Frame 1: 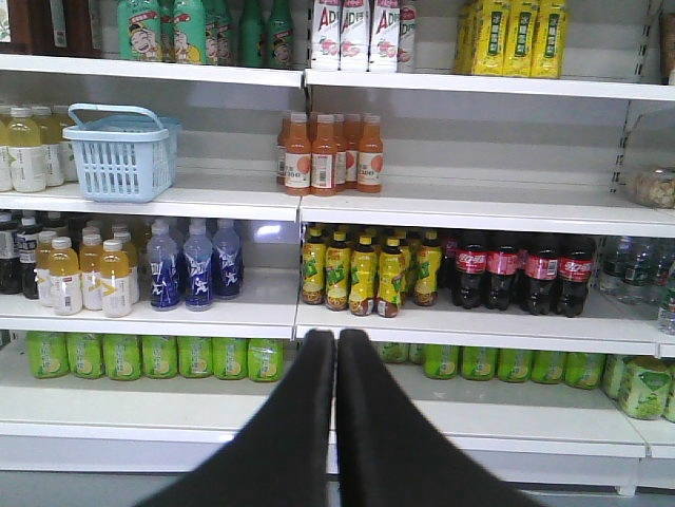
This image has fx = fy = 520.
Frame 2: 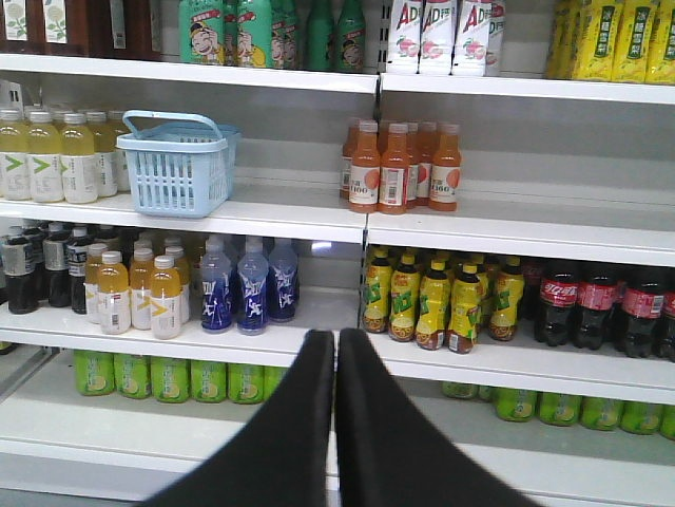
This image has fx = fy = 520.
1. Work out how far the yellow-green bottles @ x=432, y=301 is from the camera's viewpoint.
1.1m.
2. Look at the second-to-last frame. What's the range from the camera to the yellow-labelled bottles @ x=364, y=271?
1.3m.
